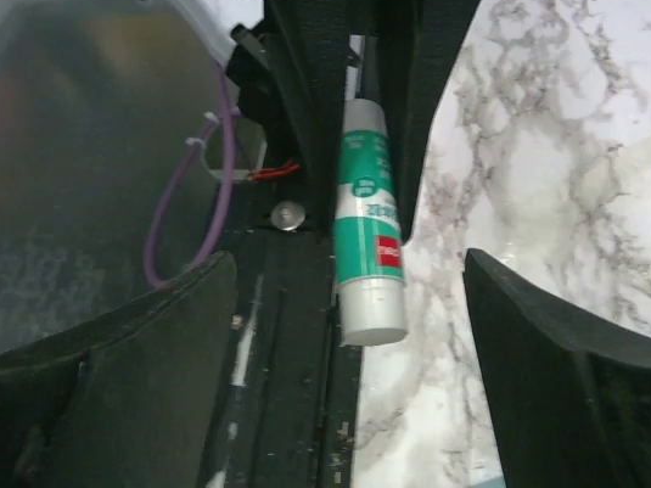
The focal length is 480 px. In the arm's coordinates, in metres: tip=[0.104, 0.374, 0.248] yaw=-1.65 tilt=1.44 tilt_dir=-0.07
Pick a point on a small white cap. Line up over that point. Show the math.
Small white cap: pixel (371, 302)
Where the gripper would land: (350, 261)
Error right in the image ~ 0.008 m
Error up in the image ~ -0.020 m
Image right, in the arm's axes = (cos(yaw), sin(yaw)) = (cos(-1.65), sin(-1.65)) = (-0.079, -0.997)
Image up, in the arm's axes = (-sin(yaw), cos(yaw)) = (0.997, -0.079)
Move = error right * image right + error up * image up = 0.008 * (-0.079, -0.997) + (-0.020) * (0.997, -0.079) = (-0.021, -0.006) m
Goal = tip + move = (0.104, 0.374) + (-0.021, -0.006) = (0.083, 0.368) m
Length of the move = sqrt((-0.021)**2 + (-0.006)**2) = 0.022 m
Lined up to begin with (within 0.02 m)? 0.022 >= 0.02, so no
